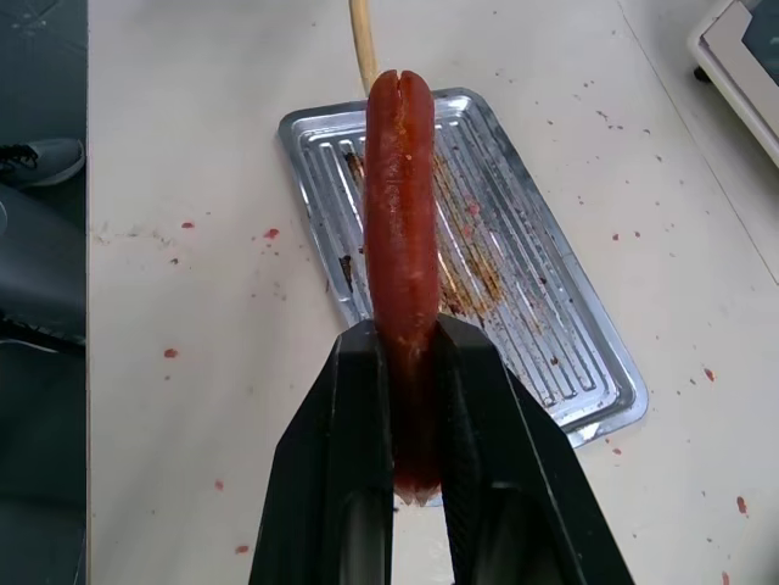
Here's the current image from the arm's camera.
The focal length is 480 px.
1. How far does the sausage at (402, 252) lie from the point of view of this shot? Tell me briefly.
The range from the camera to the sausage at (402, 252) is 8.9 cm.
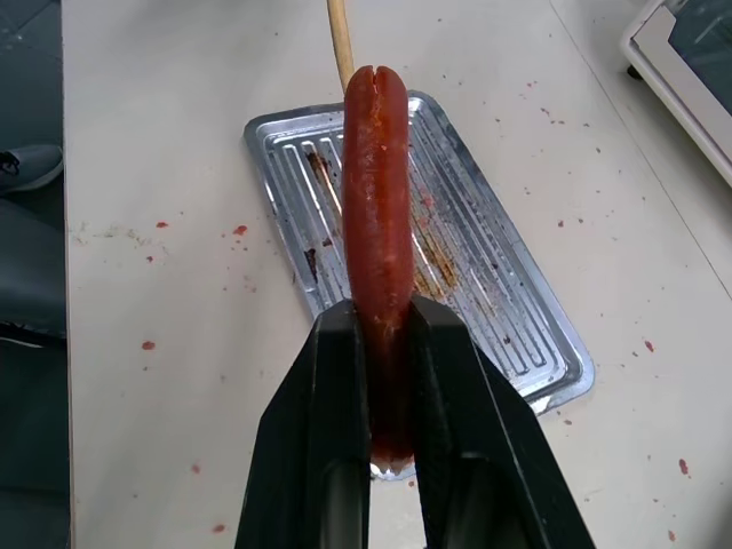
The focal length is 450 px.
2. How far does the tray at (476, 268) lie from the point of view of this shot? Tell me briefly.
The range from the camera to the tray at (476, 268) is 27.3 cm.
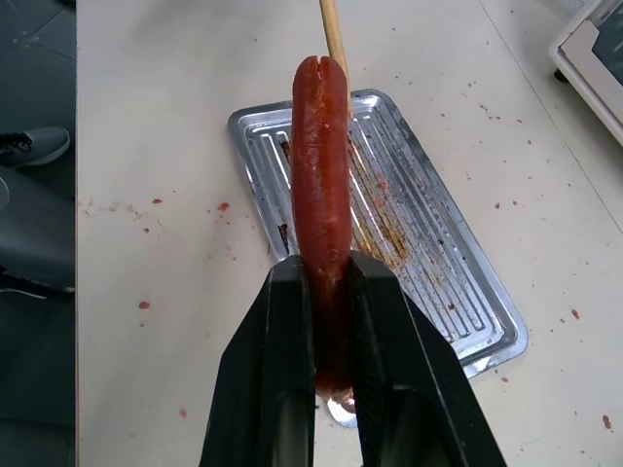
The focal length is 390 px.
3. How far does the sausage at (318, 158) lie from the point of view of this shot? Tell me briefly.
The range from the camera to the sausage at (318, 158) is 9.3 cm.
